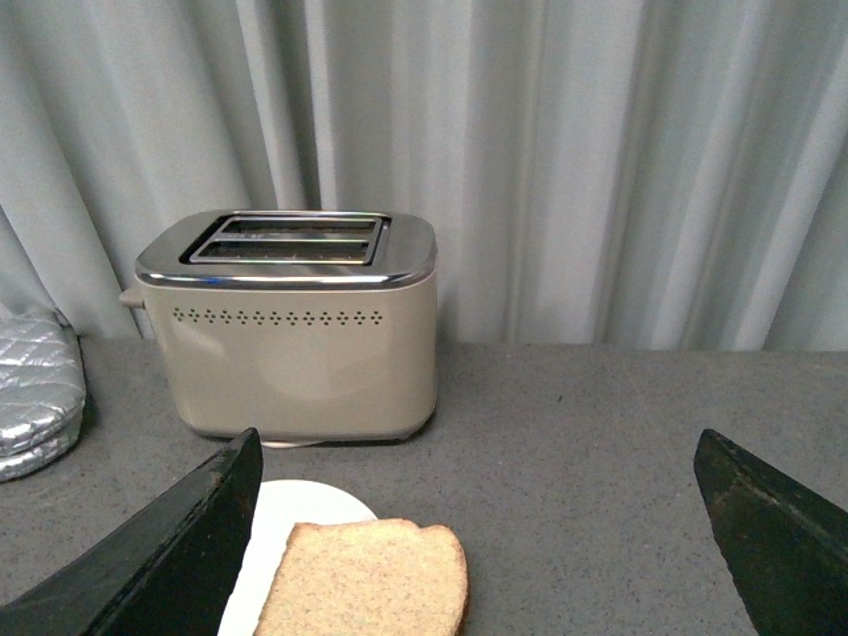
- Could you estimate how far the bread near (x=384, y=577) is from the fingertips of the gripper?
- 29.3cm
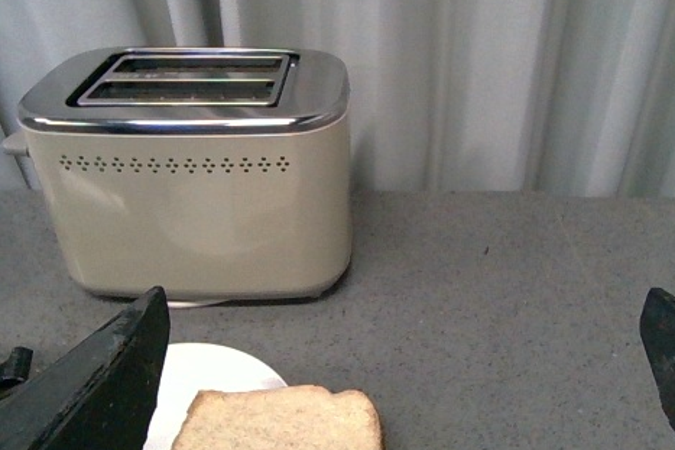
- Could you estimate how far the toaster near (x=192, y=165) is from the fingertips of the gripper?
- 33.9cm
